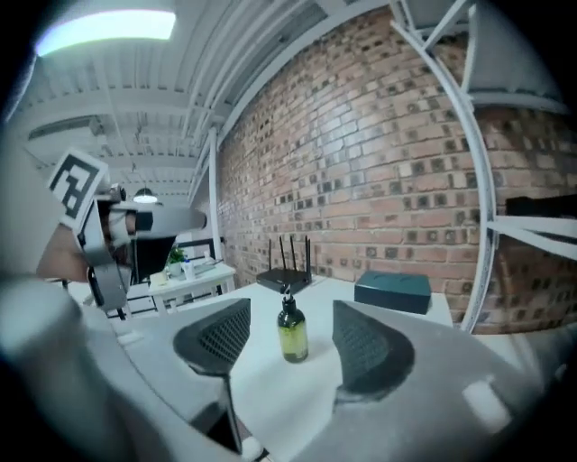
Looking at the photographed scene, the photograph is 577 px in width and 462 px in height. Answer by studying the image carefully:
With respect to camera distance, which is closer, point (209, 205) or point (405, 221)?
point (405, 221)

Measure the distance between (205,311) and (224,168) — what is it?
199.0 centimetres

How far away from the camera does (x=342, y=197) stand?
1.867 feet

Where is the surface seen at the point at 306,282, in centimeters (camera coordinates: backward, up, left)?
(-58.6, -22.8, -7.9)

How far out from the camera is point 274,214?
929mm

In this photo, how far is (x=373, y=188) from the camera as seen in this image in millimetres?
467

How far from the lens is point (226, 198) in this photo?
1.606 meters

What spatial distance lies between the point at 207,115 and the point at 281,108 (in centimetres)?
128.4

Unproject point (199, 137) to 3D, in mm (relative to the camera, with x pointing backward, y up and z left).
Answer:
(-1669, 1503, 1411)

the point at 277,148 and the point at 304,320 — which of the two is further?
the point at 277,148

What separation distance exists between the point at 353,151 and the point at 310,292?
0.629 m

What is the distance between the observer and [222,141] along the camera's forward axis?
165.9 cm

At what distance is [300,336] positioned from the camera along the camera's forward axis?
0.224 m

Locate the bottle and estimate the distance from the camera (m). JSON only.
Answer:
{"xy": [290, 332], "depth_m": 0.219}

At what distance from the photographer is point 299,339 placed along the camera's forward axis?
0.223m

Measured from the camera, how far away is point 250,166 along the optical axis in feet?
3.660

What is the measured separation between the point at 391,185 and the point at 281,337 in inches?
22.81

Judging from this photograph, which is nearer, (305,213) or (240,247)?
(305,213)
